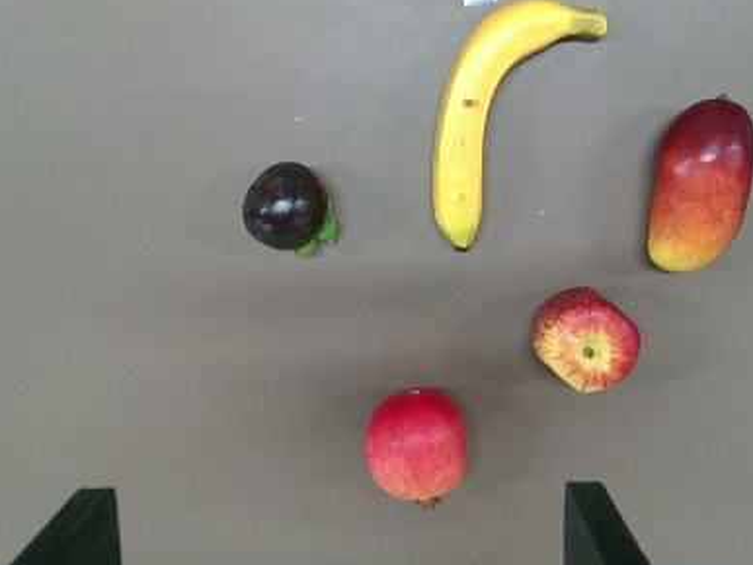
**Would a person carrying the dark purple fruit at pixel (285, 209) over to the banana at pixel (525, 28) have to move it toward the right or the left side of the photo?**
right

**To reach the red apple at pixel (586, 339), does the dark purple fruit at pixel (285, 209) need to go left or right, judging by the image?**
right

**To bring the pomegranate at pixel (416, 431) to the dark purple fruit at pixel (285, 209), should the robot move it toward the left or the right side of the image?**
left

**Is the gripper opening of 31 millimeters wide enough to fit around the dark purple fruit at pixel (285, 209)?**
no

**To reach the dark purple fruit at pixel (285, 209), which vertical direction in the picture must the banana at pixel (525, 28) travel?**
down

**Is the red apple at pixel (586, 339) too wide to fit between the fingers when they open to 40 millimeters?**
yes

